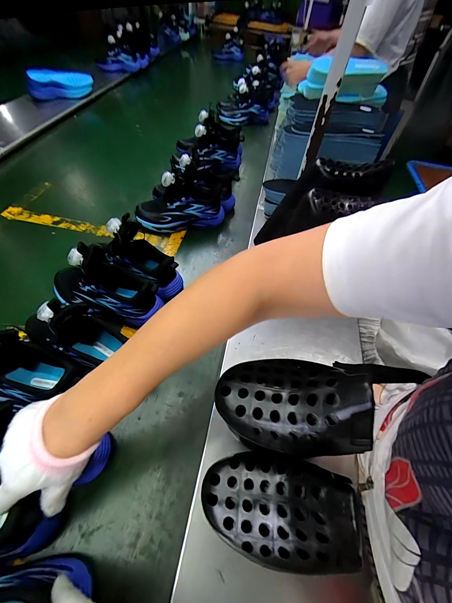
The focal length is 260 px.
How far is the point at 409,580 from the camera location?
20.4 cm

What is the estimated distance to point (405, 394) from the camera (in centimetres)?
38.2

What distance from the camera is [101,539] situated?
309mm

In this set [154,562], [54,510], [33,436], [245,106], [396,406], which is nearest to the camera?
[33,436]

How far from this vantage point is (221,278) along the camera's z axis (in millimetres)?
228

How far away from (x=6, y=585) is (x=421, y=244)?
0.446 m

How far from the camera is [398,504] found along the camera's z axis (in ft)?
0.764

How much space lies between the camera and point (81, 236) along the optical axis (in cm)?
60.4

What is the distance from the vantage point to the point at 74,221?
0.628 meters

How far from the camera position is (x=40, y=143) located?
0.919 meters

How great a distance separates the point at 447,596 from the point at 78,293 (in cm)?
53.4

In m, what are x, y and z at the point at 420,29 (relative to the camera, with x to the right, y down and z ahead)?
(1.065, -1.492, 1.421)

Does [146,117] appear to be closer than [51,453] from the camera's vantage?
No

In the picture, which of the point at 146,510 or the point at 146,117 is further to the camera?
the point at 146,117

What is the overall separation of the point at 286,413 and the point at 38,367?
38.4 cm

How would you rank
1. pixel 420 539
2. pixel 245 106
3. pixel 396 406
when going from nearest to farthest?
pixel 420 539
pixel 396 406
pixel 245 106

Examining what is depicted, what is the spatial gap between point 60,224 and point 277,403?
2.161 ft

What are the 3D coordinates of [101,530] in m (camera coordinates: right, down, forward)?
(-0.151, 0.278, 0.315)

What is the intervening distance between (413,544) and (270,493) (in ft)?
0.378

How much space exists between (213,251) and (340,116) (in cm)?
41.5

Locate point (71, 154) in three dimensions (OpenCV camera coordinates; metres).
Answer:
(-0.600, -0.569, 1.007)

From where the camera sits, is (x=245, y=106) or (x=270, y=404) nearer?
(x=270, y=404)

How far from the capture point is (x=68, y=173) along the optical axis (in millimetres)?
1002
